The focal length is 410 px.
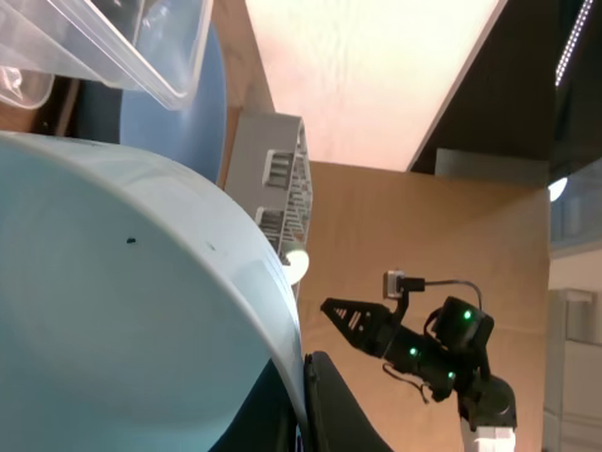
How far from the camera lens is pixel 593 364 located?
7.352ft

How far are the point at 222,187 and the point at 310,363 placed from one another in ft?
1.830

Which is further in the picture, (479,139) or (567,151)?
(567,151)

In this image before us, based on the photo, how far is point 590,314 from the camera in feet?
7.531

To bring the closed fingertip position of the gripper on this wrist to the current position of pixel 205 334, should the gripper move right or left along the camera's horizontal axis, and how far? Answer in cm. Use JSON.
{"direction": "left", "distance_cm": 2.6}

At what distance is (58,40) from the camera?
0.155 m

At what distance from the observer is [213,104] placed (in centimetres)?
41.5

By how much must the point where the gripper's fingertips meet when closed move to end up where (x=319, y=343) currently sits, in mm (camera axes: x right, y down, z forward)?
(52, 293, 1040)

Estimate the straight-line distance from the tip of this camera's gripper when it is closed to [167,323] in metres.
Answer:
0.045

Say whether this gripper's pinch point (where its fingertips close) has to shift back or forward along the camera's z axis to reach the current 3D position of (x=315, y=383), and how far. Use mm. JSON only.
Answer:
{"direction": "back", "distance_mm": 22}

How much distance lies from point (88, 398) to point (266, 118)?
1.921ft

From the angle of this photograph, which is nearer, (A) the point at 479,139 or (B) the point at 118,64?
(B) the point at 118,64

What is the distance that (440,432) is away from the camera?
1057 mm

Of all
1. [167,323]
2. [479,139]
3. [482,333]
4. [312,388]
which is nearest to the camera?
[312,388]

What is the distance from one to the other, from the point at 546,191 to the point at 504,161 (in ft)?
0.459

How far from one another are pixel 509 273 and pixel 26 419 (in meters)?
1.197

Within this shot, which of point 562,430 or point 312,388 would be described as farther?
point 562,430

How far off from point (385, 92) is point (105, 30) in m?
0.778

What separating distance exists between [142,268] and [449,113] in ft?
3.128

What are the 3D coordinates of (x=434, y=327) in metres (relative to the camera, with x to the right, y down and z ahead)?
(0.189, 0.143, 0.578)

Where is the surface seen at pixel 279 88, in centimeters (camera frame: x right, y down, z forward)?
(-4.6, -28.3, 84.0)

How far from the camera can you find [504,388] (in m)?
0.534

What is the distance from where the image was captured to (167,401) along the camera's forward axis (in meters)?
0.130

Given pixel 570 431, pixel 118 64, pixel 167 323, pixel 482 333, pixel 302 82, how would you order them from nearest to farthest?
pixel 167 323 → pixel 118 64 → pixel 482 333 → pixel 302 82 → pixel 570 431

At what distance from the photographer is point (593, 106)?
111.4 cm

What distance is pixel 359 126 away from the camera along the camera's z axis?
97.8 centimetres

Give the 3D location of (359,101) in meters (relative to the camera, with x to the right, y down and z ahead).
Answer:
(0.124, -0.267, 0.873)
